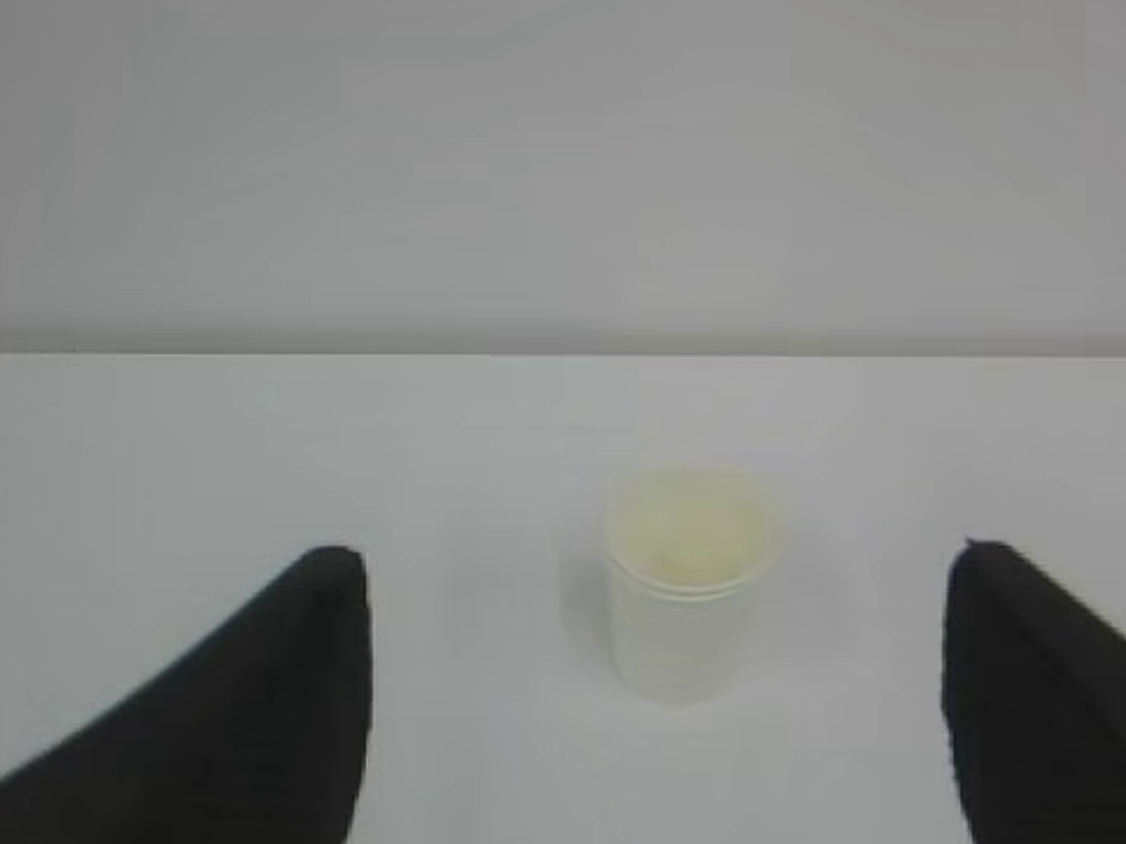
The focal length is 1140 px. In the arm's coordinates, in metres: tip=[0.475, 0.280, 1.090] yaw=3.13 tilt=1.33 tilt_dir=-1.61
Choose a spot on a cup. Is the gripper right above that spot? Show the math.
Cup: pixel (686, 612)
Where the gripper would land: below the image
Gap right in the image ≈ 0.045 m
Gap up in the image ≈ 0.225 m
Image right, in the arm's axes = (cos(yaw), sin(yaw)) = (cos(3.13), sin(3.13)) = (-1.000, 0.012)
Image up, in the arm's axes = (-sin(yaw), cos(yaw)) = (-0.012, -1.000)
Move = gap right × image right + gap up × image up = 0.045 × (-1.000, 0.012) + 0.225 × (-0.012, -1.000) = (-0.048, -0.224) m
Goal = tip + move = (0.475, 0.280) + (-0.048, -0.224) = (0.427, 0.056) m
Distance to move = √((-0.048)² + (-0.224)²) = 0.229 m
Lined up (within 0.02 m)? 0.229 ≥ 0.02, so no
